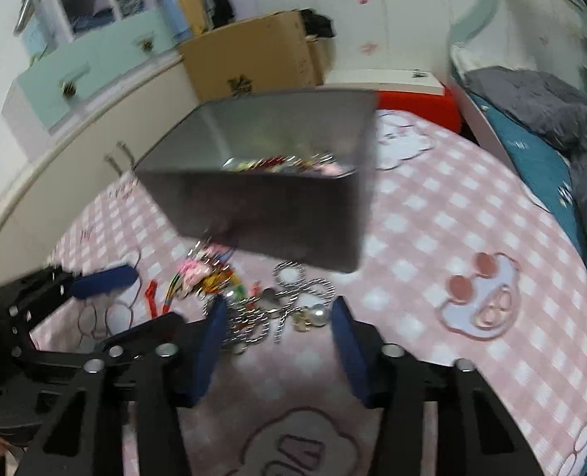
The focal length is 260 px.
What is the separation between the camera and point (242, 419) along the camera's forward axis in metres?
0.101

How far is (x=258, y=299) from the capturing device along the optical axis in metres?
0.142

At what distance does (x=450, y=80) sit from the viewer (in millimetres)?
1088

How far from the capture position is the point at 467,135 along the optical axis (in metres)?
1.149

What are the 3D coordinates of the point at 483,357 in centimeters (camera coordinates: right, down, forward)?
(9.8, 6.0, 9.4)

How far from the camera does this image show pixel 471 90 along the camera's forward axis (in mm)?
864

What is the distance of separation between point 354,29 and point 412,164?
1.477 meters

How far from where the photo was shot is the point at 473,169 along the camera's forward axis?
0.168 meters

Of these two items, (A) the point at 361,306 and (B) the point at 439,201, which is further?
(B) the point at 439,201

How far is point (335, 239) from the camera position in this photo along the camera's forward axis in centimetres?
12.1

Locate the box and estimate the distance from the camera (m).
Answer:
[262, 215], 0.127 m

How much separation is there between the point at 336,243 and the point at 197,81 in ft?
3.591

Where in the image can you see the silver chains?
[279, 311]

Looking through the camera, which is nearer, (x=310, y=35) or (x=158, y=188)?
(x=158, y=188)

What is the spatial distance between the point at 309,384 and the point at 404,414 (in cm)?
6.7

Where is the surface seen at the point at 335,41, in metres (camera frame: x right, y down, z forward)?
(0.268, -1.154, 1.182)

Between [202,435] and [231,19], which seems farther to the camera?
[231,19]

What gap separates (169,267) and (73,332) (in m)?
0.114

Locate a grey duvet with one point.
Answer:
(549, 107)

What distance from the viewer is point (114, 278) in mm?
153
